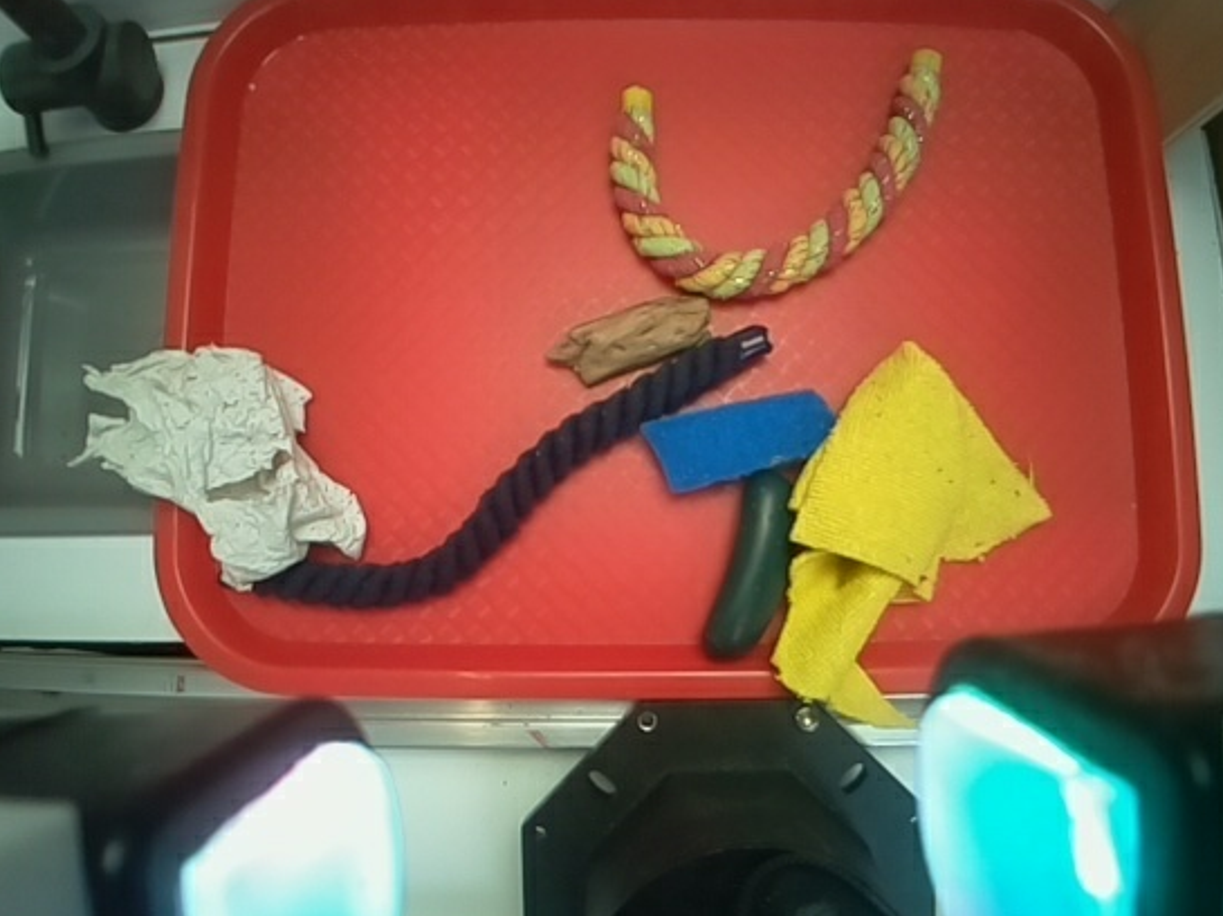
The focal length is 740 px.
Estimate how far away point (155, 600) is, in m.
0.289
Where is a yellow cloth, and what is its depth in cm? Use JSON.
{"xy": [900, 499], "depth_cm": 26.2}
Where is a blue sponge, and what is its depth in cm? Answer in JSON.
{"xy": [739, 438], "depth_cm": 27.6}
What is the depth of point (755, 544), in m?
0.271
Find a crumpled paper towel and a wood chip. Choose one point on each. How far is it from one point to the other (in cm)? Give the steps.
Crumpled paper towel: at (216, 459), depth ~ 26.3 cm
Wood chip: at (631, 340), depth ~ 28.6 cm
Difference in the image plane ~ 15.7 cm
Depth difference = 28.6 - 26.3 = 2.3 cm
Straight-line distance = sqrt(difference in the image plane**2 + depth difference**2) = sqrt(15.7**2 + 2.3**2) = 15.9 cm
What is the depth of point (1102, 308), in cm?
30.2
